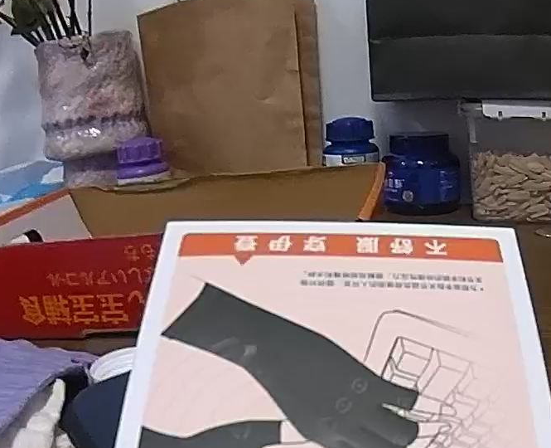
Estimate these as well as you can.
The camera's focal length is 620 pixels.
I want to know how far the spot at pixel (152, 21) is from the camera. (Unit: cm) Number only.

71.8

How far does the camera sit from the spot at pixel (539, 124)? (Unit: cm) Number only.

55.8

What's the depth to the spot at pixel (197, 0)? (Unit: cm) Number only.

67.8

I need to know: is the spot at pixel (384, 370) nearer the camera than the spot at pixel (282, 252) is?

yes

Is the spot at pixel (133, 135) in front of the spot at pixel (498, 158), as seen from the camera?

no

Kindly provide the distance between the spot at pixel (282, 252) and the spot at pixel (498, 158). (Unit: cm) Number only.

49.2

